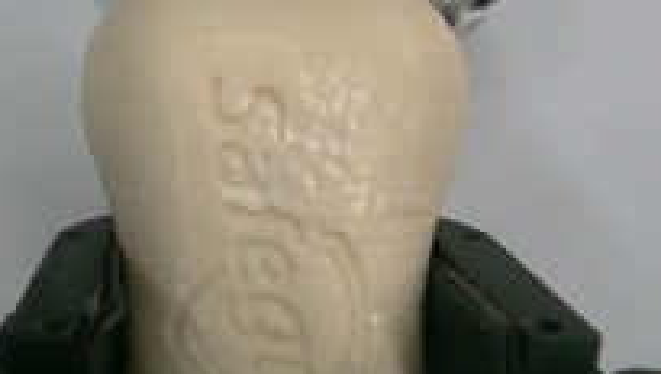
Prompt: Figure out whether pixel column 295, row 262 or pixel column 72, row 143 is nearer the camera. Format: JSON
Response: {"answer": "pixel column 295, row 262"}

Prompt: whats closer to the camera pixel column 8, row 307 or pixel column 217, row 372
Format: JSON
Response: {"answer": "pixel column 217, row 372"}

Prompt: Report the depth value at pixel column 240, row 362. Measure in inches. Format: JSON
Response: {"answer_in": 2.7}

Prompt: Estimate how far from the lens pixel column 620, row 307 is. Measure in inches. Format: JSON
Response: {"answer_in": 8.7}

